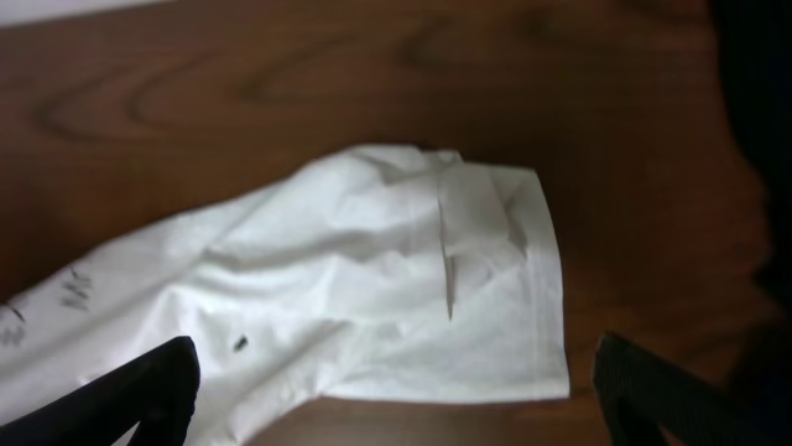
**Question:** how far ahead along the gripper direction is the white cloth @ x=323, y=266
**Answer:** 139 millimetres

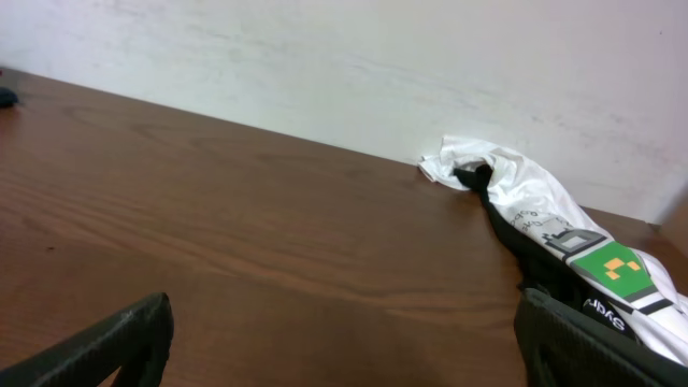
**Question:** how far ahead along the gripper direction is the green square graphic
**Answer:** 195 millimetres

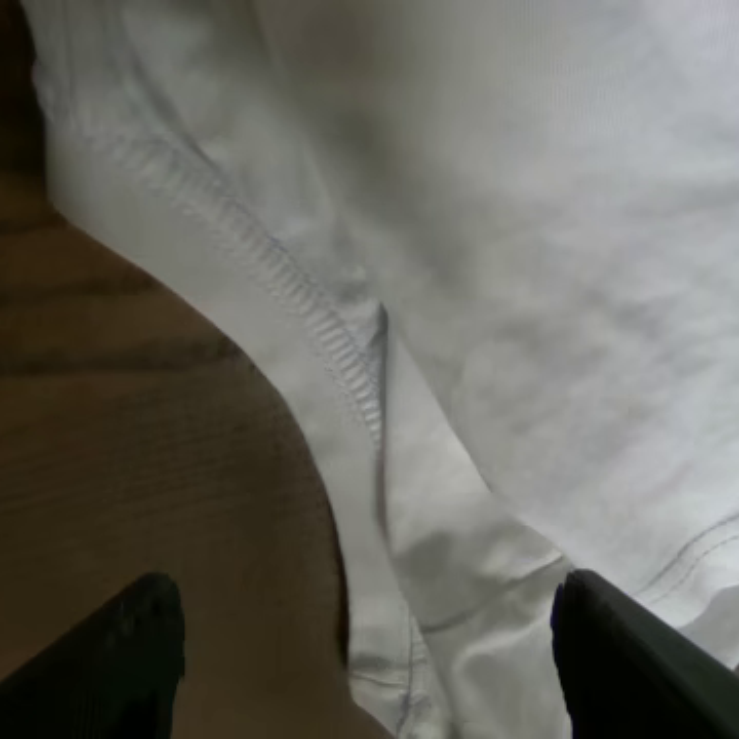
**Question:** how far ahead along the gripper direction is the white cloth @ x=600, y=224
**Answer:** 58 millimetres

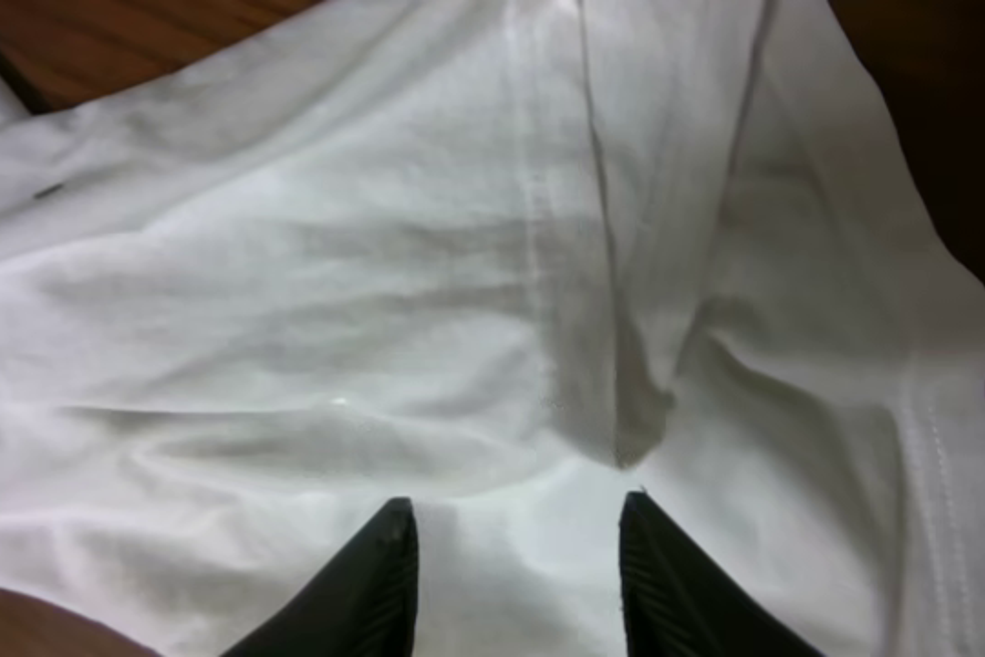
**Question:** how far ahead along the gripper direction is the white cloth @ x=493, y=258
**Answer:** 92 millimetres

